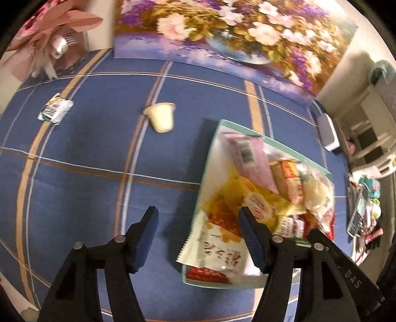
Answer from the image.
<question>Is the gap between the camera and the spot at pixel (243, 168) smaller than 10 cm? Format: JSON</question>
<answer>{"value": false}</answer>
